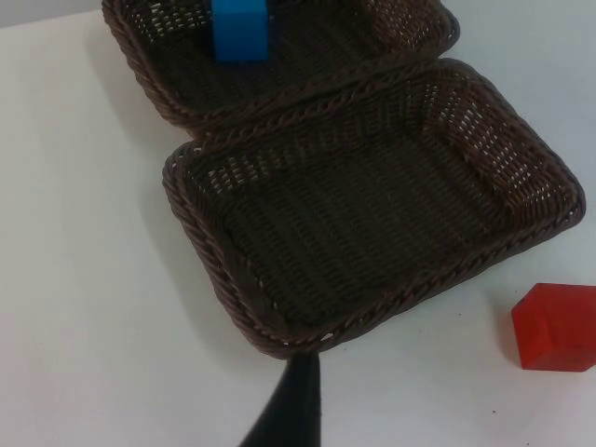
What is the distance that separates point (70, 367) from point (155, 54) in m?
0.307

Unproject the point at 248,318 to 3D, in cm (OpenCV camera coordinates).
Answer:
(-3.5, 5.5, 36.8)

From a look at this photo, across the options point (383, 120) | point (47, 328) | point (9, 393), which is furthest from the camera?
point (383, 120)

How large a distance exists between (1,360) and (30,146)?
0.646 ft

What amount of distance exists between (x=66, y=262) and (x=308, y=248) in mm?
190

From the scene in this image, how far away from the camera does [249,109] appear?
1.492 ft

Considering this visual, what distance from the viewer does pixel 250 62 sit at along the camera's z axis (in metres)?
0.560

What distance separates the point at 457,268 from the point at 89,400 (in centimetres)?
27.1

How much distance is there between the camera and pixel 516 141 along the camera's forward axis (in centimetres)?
48.2

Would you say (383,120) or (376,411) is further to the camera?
(383,120)

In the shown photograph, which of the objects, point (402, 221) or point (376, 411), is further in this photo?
point (402, 221)

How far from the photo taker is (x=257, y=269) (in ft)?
1.460

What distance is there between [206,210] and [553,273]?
0.956ft

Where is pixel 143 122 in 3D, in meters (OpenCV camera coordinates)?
(-0.147, -0.104, 0.533)

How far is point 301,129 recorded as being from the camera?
1.563 feet

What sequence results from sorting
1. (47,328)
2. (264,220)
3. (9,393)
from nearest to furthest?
1. (9,393)
2. (47,328)
3. (264,220)

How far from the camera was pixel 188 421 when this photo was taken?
0.394 m

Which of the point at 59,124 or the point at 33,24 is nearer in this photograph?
the point at 59,124

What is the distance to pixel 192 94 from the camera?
0.532m

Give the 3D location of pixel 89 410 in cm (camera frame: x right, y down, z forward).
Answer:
(-14.4, 12.0, 39.3)

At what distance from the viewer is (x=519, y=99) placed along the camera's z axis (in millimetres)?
589

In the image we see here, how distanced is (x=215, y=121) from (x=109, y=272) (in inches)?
5.68

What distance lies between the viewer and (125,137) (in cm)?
52.2
